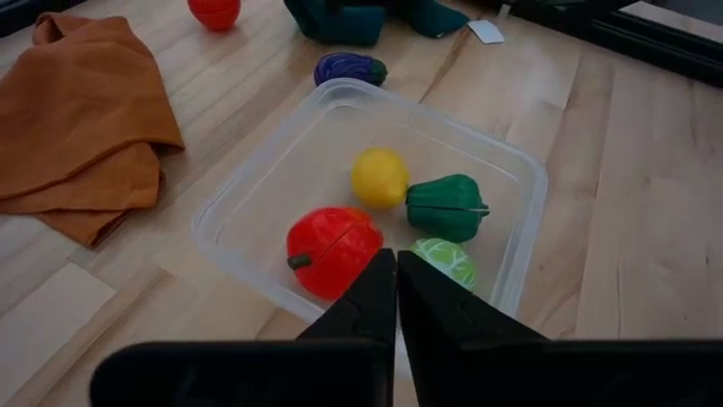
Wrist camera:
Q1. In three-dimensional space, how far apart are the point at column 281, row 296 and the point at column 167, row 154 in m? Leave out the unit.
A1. 0.190

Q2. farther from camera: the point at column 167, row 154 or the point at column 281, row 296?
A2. point at column 167, row 154

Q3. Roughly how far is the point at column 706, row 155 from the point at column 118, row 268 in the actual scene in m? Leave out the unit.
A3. 0.553

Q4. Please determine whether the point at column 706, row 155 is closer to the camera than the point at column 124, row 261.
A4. No

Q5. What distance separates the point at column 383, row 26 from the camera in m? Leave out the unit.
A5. 0.451

